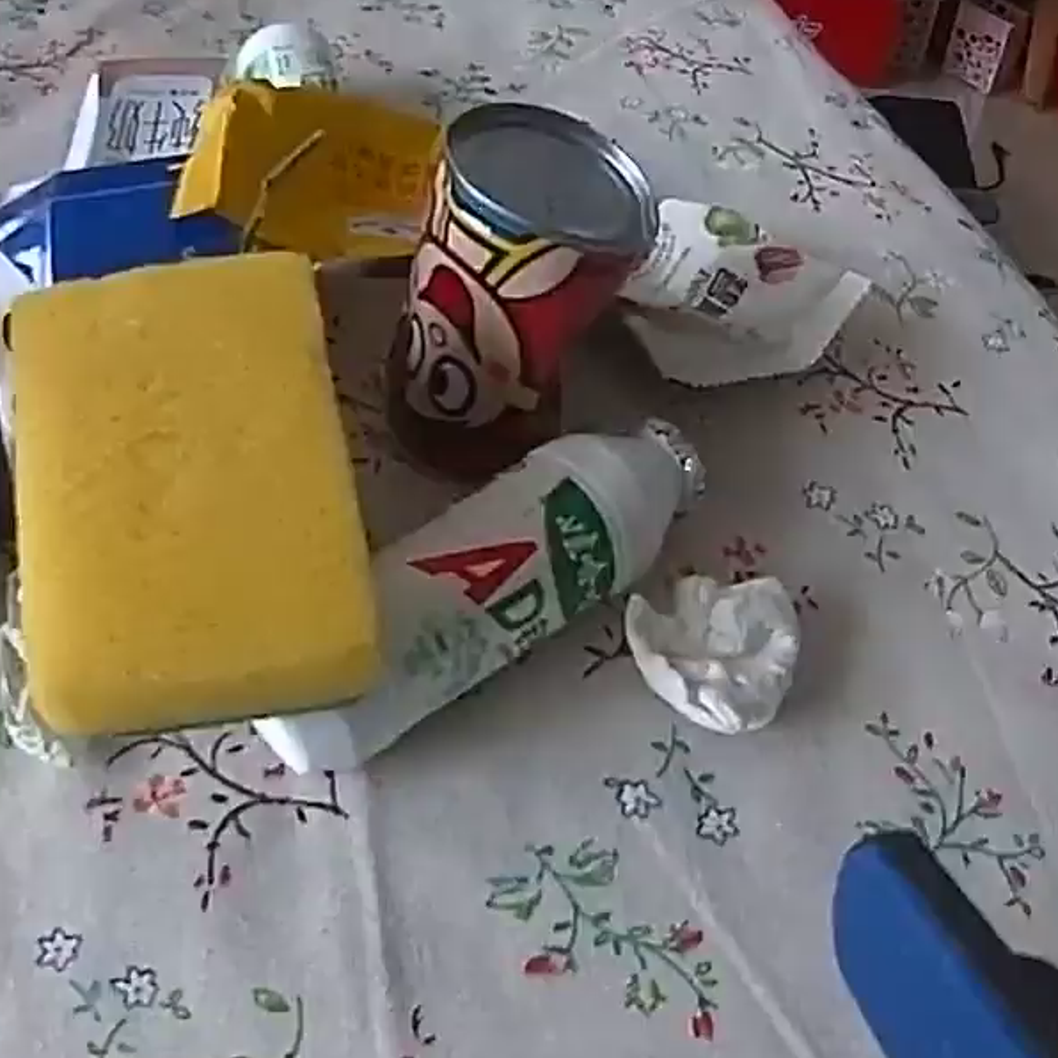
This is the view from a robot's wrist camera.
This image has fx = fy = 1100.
Is the yellow sponge skinnier than 3 cm?

nope

Which direction, right or left, gets the white snack wrapper seen at (725, 306) over to the yellow wrapper seen at (309, 171)?

left

Across the image, toward the yellow wrapper seen at (309, 171), which way does the white bottle need to go? Left or right?

left

